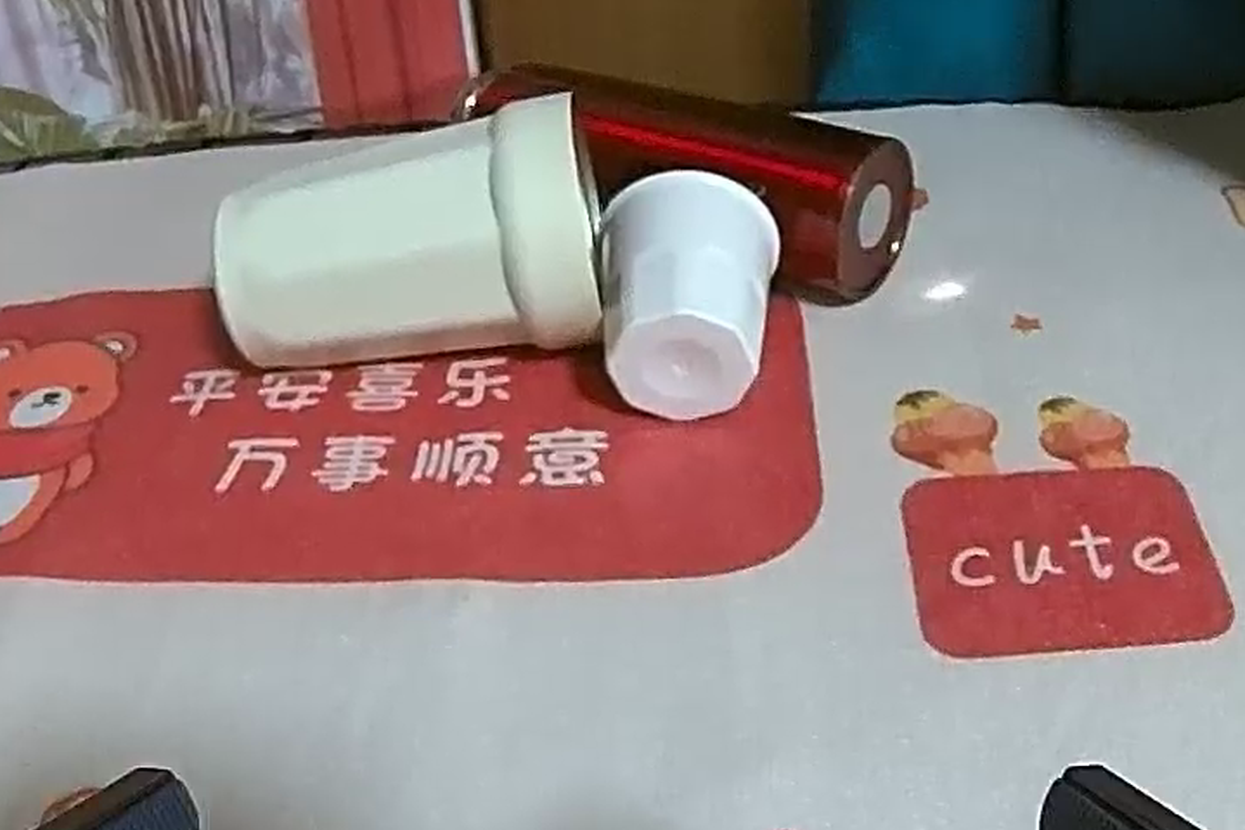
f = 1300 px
Question: If a gripper meant to grasp the rightmost of the large cream cup @ (407, 250) or the small white cup @ (691, 290) in the image slipped onto the other one, which did it end up grasping? Return JSON.
Answer: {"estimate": "the large cream cup"}

Question: If the red metallic cup @ (767, 172) is dragged toward the large cream cup @ (407, 250), which side of the red metallic cup @ (767, 172) leads, right or left? Return JSON.
Answer: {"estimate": "left"}

Question: Is the strip of image to the left of the red bear panel @ (336, 456) wider than the strip to its right? Return JSON.
Answer: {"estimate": "no"}

